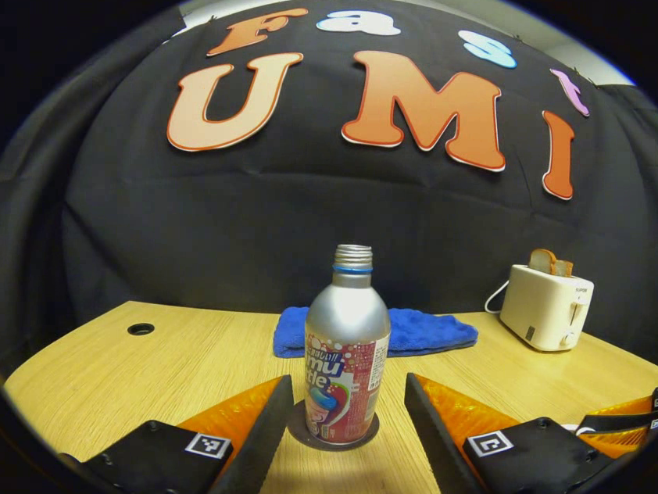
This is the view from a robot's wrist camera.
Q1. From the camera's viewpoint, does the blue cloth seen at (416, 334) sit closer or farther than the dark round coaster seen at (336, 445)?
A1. farther

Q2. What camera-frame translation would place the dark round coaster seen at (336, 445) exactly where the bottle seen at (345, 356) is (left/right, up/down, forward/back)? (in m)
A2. right: 0.007, up: 0.106, back: 0.021

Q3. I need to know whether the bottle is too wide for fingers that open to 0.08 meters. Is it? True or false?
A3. false

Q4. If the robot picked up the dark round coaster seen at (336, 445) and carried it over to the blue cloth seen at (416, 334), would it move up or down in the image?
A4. up

